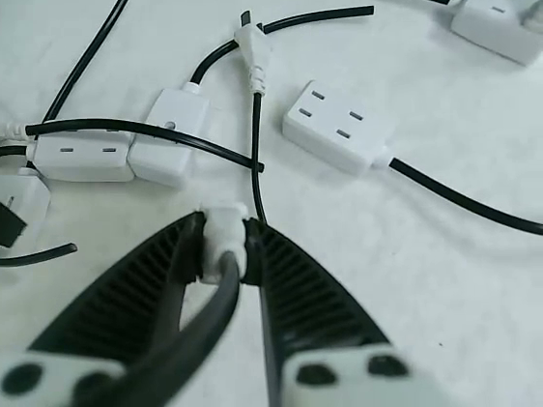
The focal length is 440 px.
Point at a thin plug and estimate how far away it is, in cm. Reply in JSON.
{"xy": [253, 44], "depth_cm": 24.6}
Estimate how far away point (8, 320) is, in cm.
20.9
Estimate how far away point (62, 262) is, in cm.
21.8
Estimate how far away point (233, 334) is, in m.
0.197
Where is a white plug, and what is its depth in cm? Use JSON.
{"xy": [222, 256], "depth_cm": 12.2}
